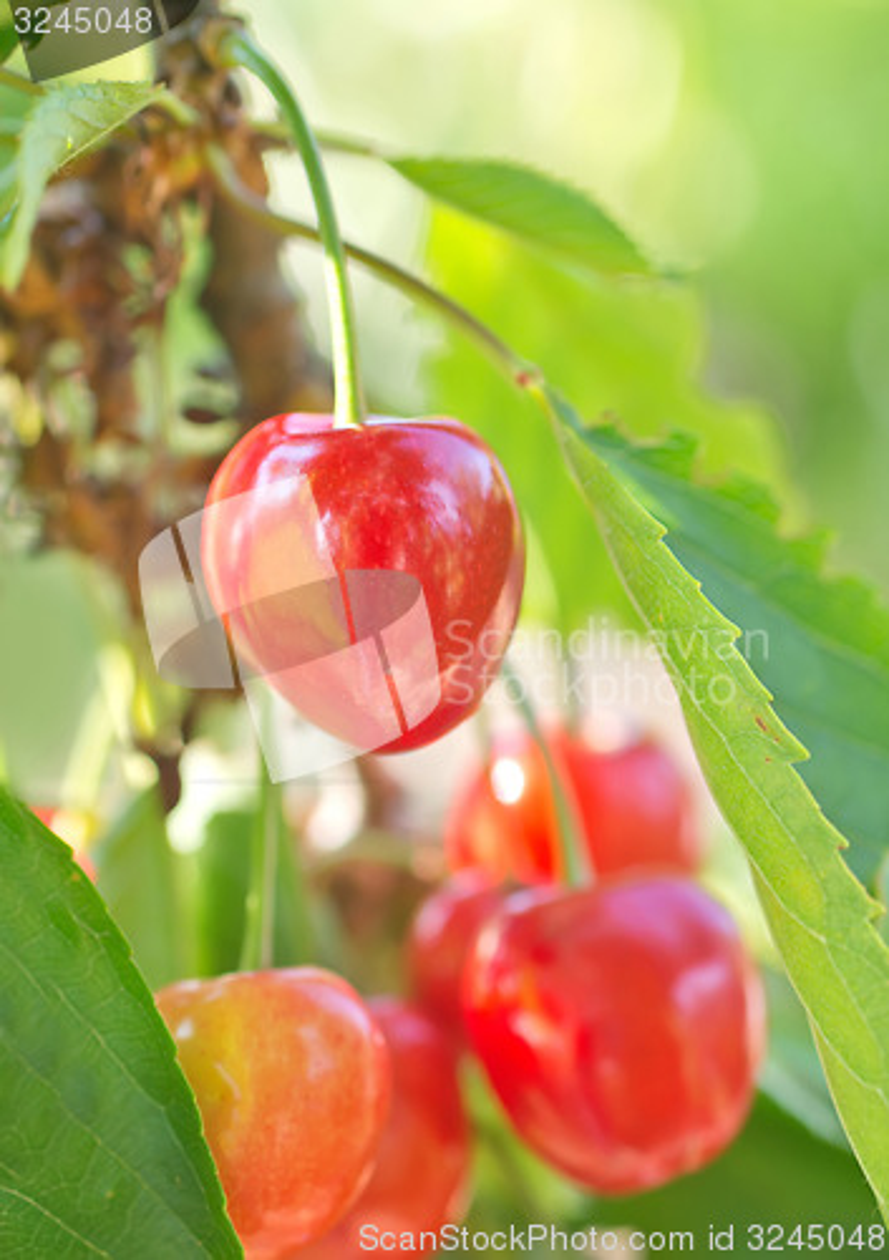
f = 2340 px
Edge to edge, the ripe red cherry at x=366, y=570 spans 0.021 m.
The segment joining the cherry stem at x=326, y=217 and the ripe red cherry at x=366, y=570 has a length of 0.028 m.
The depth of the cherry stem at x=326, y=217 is 0.165 m.
